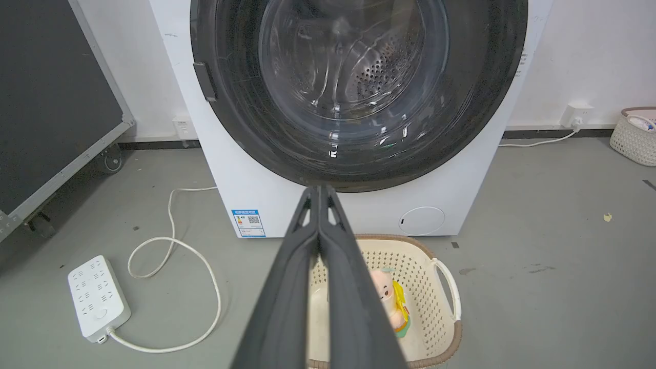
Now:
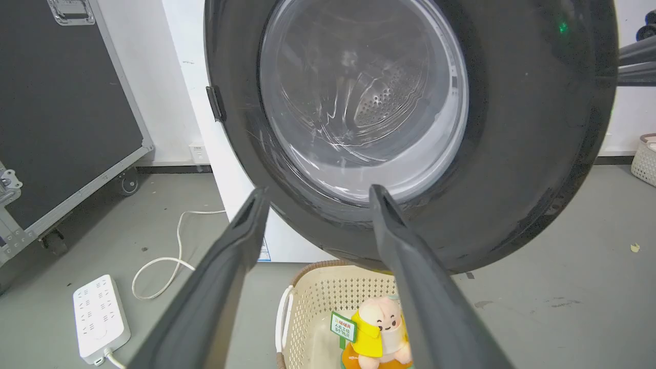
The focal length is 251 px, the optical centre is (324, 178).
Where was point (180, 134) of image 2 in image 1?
[162, 108]
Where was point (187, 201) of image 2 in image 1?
[175, 178]
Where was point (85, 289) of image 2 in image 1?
[80, 270]
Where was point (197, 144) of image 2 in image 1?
[181, 119]
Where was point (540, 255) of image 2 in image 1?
[521, 225]
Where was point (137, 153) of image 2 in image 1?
[118, 129]
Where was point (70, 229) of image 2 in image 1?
[56, 211]
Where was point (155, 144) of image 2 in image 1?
[135, 119]
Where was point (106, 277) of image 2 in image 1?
[100, 257]
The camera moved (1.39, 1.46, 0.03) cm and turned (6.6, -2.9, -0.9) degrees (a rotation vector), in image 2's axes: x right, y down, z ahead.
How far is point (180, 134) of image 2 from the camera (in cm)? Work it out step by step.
Match in image 1: (162, 108)
Lens distortion: small
Corrected for the turn = (162, 108) rotated by (-6.6, 2.9, 0.9) degrees = (184, 138)
Shift in x = 184 − 180 = 4 px, too small to triangulate
Depth by eye ≈ 112.2 cm
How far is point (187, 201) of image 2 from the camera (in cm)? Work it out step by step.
Match in image 1: (175, 178)
Lens distortion: small
Corrected for the turn = (175, 178) rotated by (-6.6, 2.9, 0.9) degrees = (191, 204)
Shift in x = 191 − 187 = 4 px, too small to triangulate
Depth by eye ≈ 101.6 cm
